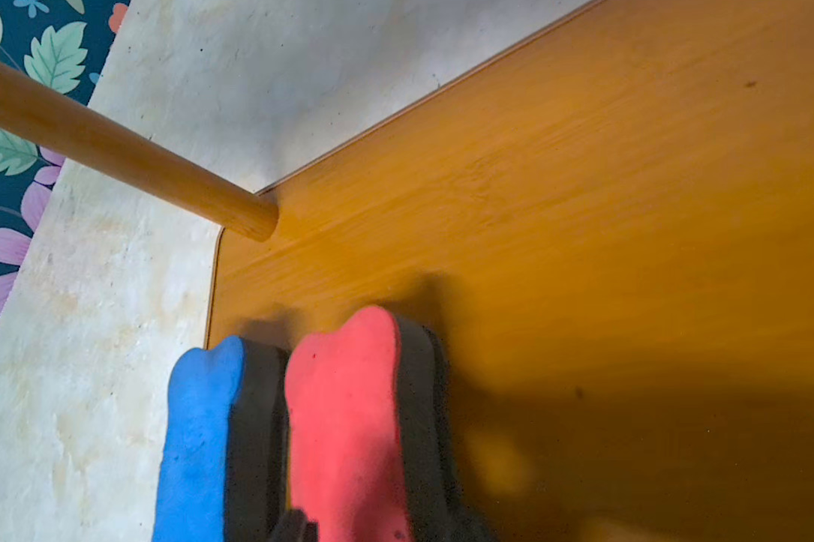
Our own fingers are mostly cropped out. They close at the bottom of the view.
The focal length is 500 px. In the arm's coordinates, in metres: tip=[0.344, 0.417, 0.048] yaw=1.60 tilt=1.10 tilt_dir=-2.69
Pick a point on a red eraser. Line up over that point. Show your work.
Red eraser: at (357, 432)
Spot straight below the gripper: (381, 534)
Offset right in the picture ≈ -0.006 m
Offset up in the picture ≈ 0.019 m
Picture right, in the arm's axes = (cos(yaw), sin(yaw)) = (cos(1.60), sin(1.60)) = (-0.029, 1.000)
Picture up, in the arm's axes = (-sin(yaw), cos(yaw)) = (-1.000, -0.029)
Move = offset right · picture right + offset up · picture up = -0.006 · (-0.029, 1.000) + 0.019 · (-1.000, -0.029) = (-0.019, -0.007) m
New position = tip + move = (0.344, 0.417) + (-0.019, -0.007) = (0.325, 0.410) m
Length of the move = √((-0.019)² + (-0.007)²) = 0.02025 m
Lined up before the move (within 0.02 m)? 0.02025 ≥ 0.02, so no
